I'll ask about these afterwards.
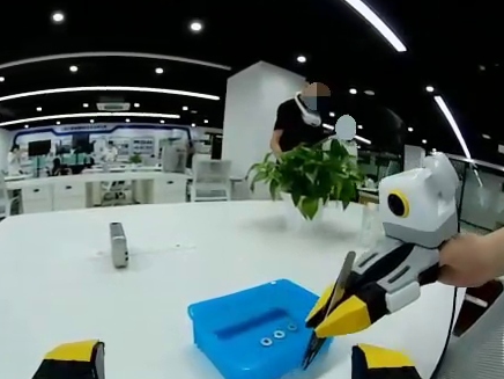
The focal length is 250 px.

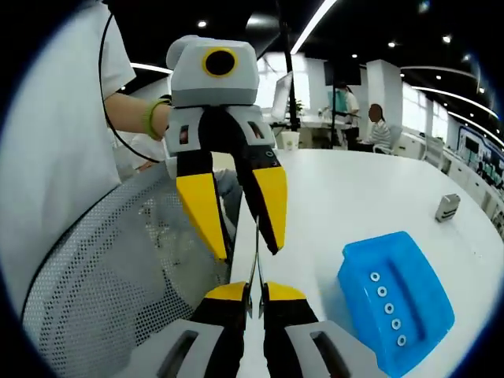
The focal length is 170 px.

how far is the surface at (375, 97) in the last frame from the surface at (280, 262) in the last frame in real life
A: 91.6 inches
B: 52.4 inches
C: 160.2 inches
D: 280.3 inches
C
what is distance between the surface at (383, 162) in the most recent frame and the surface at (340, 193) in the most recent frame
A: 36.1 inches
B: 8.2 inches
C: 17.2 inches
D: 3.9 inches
C
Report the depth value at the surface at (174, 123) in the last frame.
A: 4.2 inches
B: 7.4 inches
A
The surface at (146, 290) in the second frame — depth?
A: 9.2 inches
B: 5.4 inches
B
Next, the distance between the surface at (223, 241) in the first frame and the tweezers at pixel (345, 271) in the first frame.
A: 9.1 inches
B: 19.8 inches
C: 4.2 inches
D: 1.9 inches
B
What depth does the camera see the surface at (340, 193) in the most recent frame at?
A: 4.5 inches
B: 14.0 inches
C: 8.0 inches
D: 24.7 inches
B
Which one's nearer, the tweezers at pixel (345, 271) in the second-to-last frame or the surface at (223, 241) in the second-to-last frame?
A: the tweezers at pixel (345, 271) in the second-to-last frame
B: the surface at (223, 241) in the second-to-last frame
A
